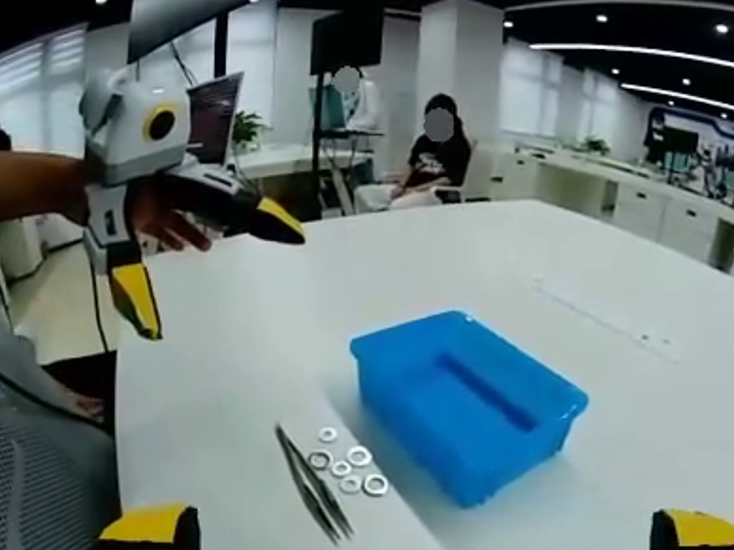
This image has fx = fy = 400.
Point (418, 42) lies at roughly 4.28 m from the camera.
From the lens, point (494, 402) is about 0.33 m away.
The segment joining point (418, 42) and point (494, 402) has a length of 4.97 m.
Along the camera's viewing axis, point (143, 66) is 2.97 m out.
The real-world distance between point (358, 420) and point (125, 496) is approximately 0.21 m.
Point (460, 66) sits 3.94 m from the camera.
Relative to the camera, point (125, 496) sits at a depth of 0.23 m.
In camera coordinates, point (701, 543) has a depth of 0.06 m.
